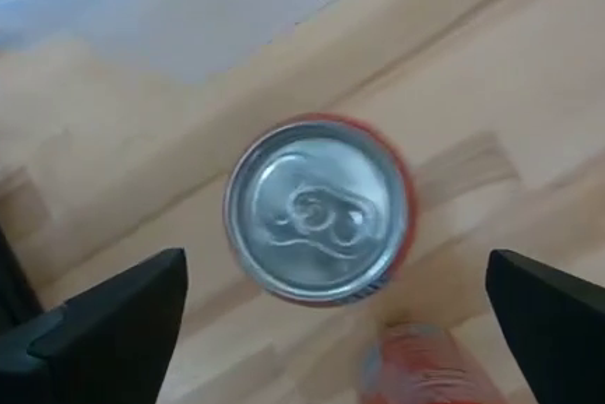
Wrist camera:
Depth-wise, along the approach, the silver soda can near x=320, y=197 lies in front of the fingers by 0.033 m.
